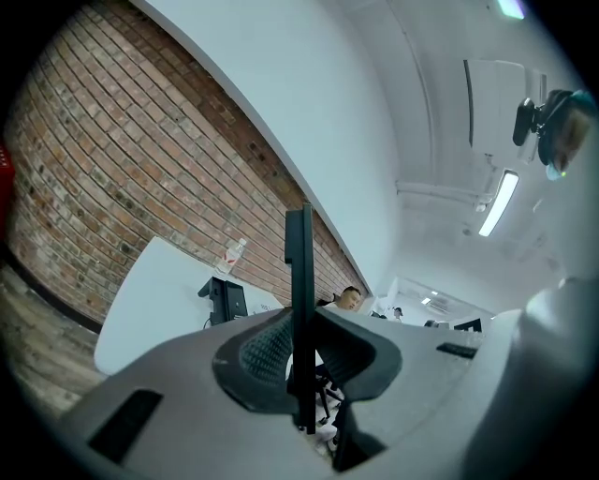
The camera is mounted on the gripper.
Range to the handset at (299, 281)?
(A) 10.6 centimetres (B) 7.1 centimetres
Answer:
(A) 10.6 centimetres
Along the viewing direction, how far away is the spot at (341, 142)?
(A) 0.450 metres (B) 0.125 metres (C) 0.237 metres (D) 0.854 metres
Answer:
(D) 0.854 metres
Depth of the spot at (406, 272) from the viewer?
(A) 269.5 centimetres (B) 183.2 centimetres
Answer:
(A) 269.5 centimetres
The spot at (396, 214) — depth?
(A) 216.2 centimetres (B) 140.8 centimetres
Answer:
(A) 216.2 centimetres
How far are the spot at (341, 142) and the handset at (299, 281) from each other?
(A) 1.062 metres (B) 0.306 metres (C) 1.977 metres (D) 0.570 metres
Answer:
(A) 1.062 metres
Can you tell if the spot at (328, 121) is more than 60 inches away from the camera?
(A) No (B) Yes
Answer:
(A) No
